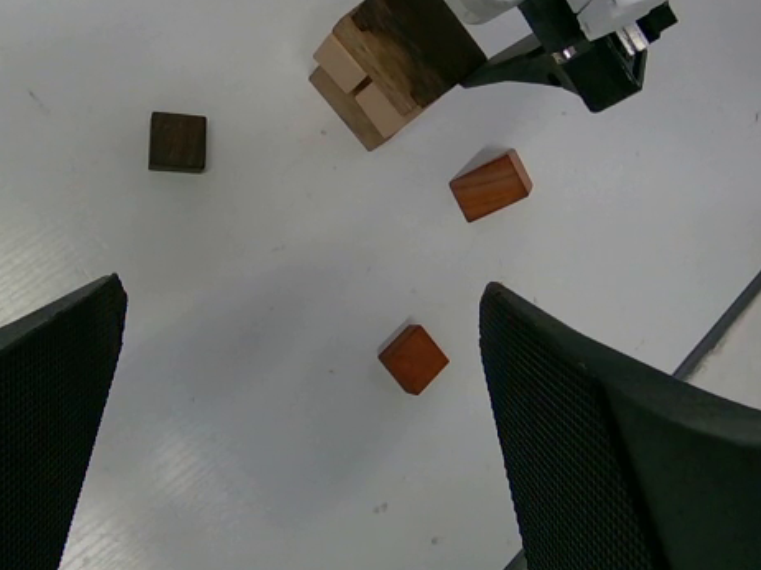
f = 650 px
<question>Across the image, toward the wedge at <491, 185>, which way does the small cube at <175, 142> need to go? Left or right?</question>
<answer>right</answer>
<question>The location of the red cube at <412, 356>: how do I move the wedge at <491, 185> there, using the camera's left/right, up/down and forward/back? Report lengths in inches.</question>
<answer>2.1 in left, then 4.0 in down, then 1.3 in back</answer>
<question>Hey, quick question: would the red cube at <412, 356> be too wide for the gripper if the fingers open to 2 in? Yes or no?</question>
<answer>no</answer>
<question>Is the small cube at <175, 142> too wide for fingers limited to a 0.5 in opening? Yes or no?</question>
<answer>yes</answer>
